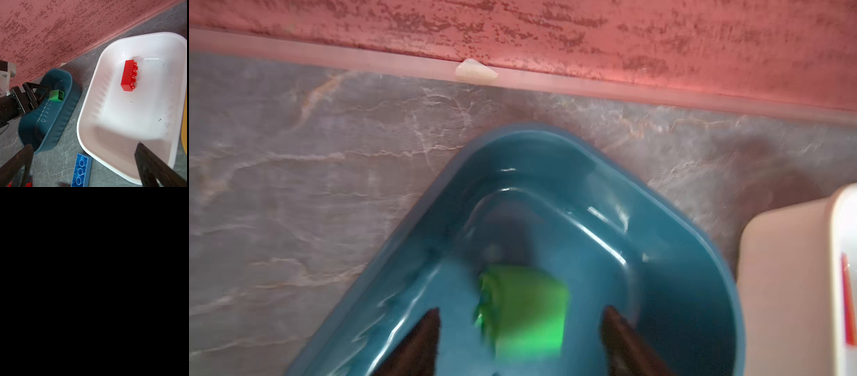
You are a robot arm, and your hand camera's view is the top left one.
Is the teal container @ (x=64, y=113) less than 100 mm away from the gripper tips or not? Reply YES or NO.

NO.

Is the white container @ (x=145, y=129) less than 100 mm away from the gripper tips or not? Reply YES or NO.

NO.

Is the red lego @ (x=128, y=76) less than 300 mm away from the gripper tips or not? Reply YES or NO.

YES.

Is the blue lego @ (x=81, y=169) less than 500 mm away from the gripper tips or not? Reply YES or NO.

YES.

